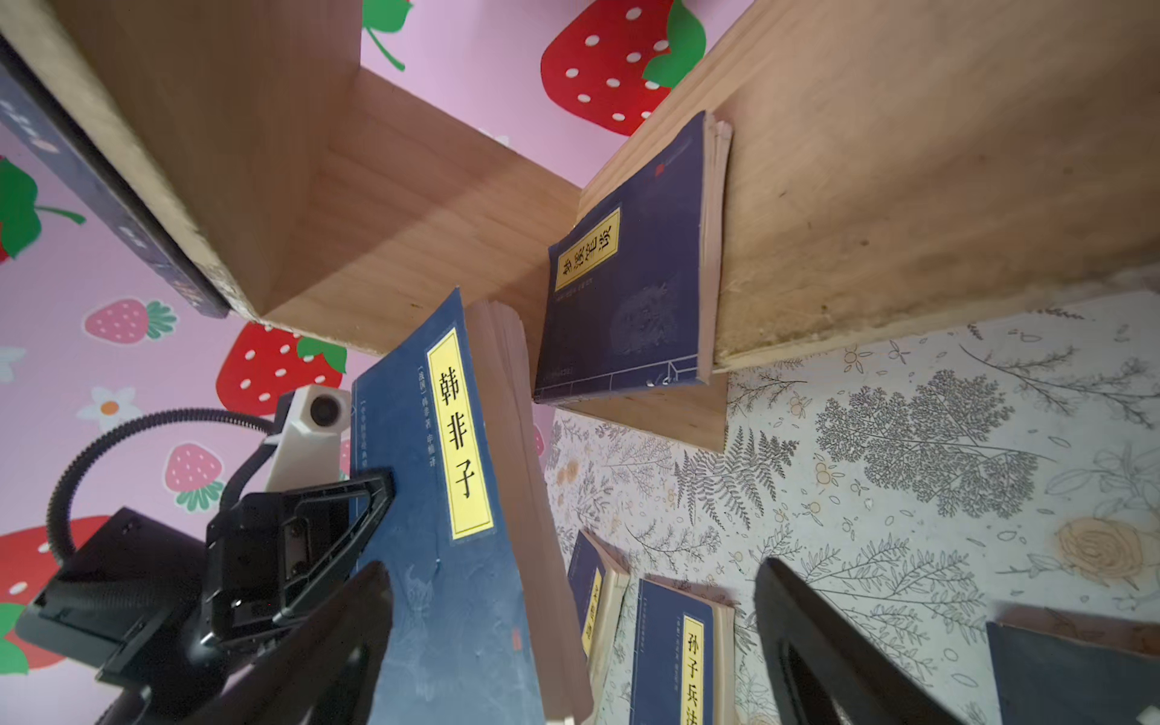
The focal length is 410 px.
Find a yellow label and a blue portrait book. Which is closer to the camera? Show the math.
Yellow label: pixel (469, 504), depth ≈ 17.4 cm
Blue portrait book: pixel (683, 658), depth ≈ 39.1 cm
Depths: 17.4 < 39.1
Closer: yellow label
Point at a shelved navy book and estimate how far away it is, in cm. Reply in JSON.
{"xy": [634, 285], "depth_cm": 24.2}
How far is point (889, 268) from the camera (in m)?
0.127
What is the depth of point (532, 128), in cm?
55.8
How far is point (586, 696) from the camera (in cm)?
15.6
